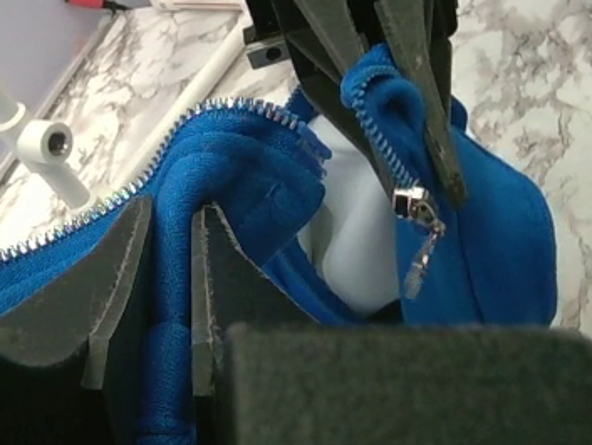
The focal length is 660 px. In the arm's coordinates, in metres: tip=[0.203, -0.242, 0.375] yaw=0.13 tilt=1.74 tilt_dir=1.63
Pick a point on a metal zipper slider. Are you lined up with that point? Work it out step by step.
Metal zipper slider: pixel (413, 204)
Spot straight below the gripper: (175, 215)
Offset right in the picture ≈ 0.050 m
Offset up in the picture ≈ 0.015 m
Picture right, in the arm's axes = (cos(yaw), sin(yaw)) = (cos(0.13), sin(0.13)) = (0.992, 0.130)
Picture up, in the arm's axes = (-sin(yaw), cos(yaw)) = (-0.130, 0.992)
Move = offset right × picture right + offset up × picture up = 0.050 × (0.992, 0.130) + 0.015 × (-0.130, 0.992) = (0.048, 0.021) m
Goal = tip + move = (0.203, -0.242) + (0.048, 0.021) = (0.251, -0.221) m
Length of the move = √(0.048² + 0.021²) = 0.052 m
Lined up (within 0.02 m)? 0.052 ≥ 0.02, so no
